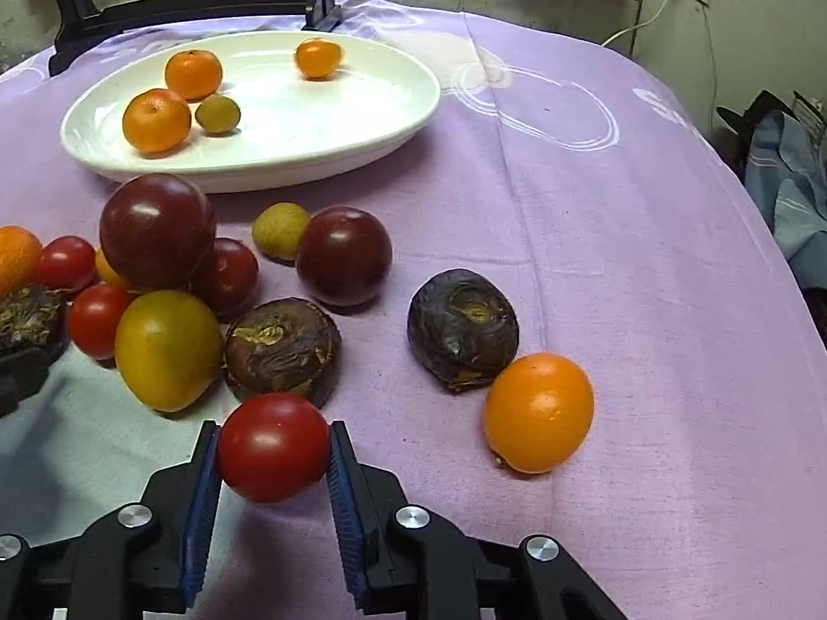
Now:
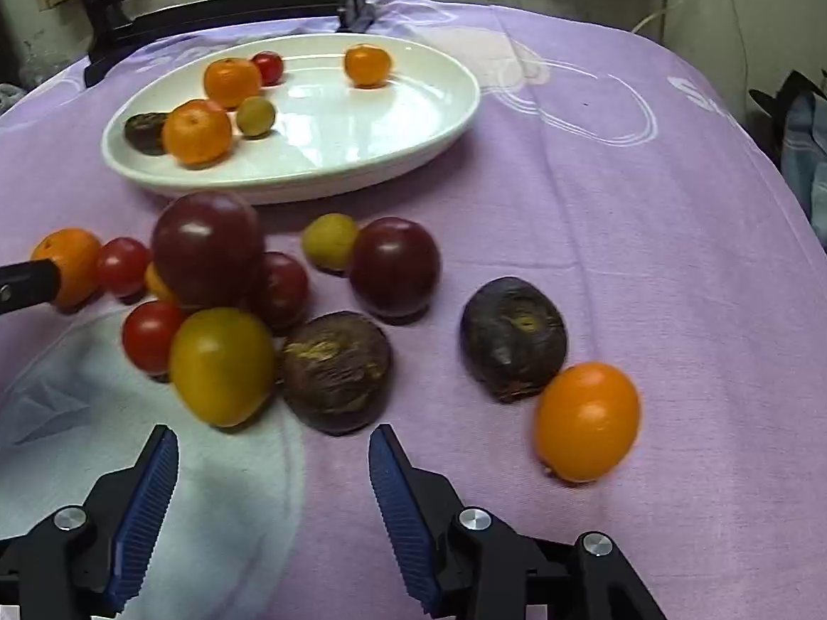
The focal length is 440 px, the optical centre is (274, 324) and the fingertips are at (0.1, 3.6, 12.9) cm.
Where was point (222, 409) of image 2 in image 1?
[165, 393]
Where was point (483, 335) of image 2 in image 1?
[432, 324]
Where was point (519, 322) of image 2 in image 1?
[469, 312]
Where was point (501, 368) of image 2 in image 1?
[450, 357]
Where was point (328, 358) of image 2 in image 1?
[274, 343]
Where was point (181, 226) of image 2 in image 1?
[131, 207]
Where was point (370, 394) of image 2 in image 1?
[315, 379]
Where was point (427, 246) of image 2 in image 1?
[378, 235]
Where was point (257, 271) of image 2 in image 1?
[206, 255]
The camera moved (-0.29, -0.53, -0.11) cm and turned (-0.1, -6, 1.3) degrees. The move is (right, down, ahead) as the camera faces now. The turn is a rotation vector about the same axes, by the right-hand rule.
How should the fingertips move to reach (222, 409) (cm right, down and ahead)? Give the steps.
Match in image 1: (165, 393)
Lens distortion: small
With the camera's turn undone = (165, 393) rotated by (0.1, 6, -1.3) degrees = (214, 393)
Parallax in y = 393 - 409 = -16 px
Pixels from centre = 393 - 324 = 69 px
Depth = (focal length * move down - pixels from centre * move ahead) / parallax = (440 * (-0.53) - 69 * (-0.11)) / (-16) = (-233.2 - (-7.59)) / (-16) = -225.61 / (-16) = 14.1 cm
Right of the camera = (x - centre x) * depth / focal length = (222 - 274) * 14.1 / 440 = -1.7 cm
Down from the camera = (y - centre y) * depth / focal length = (409 - 324) * 14.1 / 440 = 2.7 cm
Offset = (right, down, depth) - fingertips = (-1.7, 2.7, 14.1) - (0.1, 3.6, 12.9) = (-1.8, -0.9, 1.2) cm
Between the fingers? maybe
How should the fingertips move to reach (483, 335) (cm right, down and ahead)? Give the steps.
Match in image 1: (432, 324)
Lens distortion: too large to triangulate
Depth by eye: about 14.1 cm
Right of the camera: about 7.3 cm
Down from the camera: about 0.4 cm
Offset = (right, down, depth) - fingertips = (7.3, 0.4, 14.1) - (0.1, 3.6, 12.9) = (7.2, -3.2, 1.2) cm
Between the fingers? no
